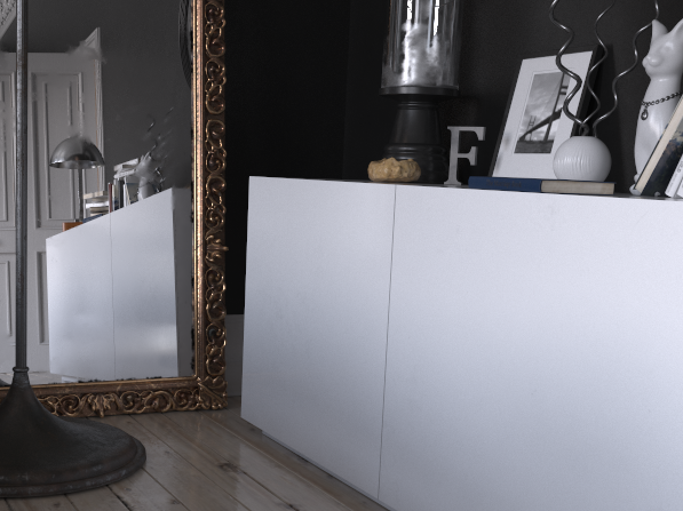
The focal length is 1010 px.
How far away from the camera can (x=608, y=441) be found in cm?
197

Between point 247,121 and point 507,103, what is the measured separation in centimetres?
118

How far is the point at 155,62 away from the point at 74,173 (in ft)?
1.66

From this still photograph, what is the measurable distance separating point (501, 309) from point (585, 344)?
0.87 ft

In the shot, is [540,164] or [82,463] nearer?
[82,463]

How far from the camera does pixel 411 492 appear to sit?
2.57 m

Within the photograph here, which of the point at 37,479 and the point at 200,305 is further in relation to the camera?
the point at 200,305

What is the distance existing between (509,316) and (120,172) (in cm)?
186

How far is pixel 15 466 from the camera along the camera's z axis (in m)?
2.74

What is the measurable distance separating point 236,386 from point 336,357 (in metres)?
1.22

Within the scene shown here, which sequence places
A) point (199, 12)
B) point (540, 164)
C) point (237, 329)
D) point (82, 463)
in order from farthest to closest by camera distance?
point (237, 329) > point (199, 12) > point (540, 164) > point (82, 463)

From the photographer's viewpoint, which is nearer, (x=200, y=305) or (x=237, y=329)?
(x=200, y=305)

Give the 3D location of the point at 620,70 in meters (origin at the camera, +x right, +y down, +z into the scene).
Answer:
(0.75, -0.50, 2.87)

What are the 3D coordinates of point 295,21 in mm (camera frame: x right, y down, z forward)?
(-184, -920, 4053)

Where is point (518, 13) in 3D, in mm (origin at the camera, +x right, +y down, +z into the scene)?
(543, -747, 3252)

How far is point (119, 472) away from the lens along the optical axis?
9.35 ft

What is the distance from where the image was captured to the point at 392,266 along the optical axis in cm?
264

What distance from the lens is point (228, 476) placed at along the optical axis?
117 inches

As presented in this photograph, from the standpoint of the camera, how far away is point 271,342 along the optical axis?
3287 millimetres

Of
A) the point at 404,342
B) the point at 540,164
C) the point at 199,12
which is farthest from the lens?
the point at 199,12

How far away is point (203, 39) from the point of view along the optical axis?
374 cm

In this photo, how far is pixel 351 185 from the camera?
2831 mm

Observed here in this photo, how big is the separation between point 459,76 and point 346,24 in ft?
2.67
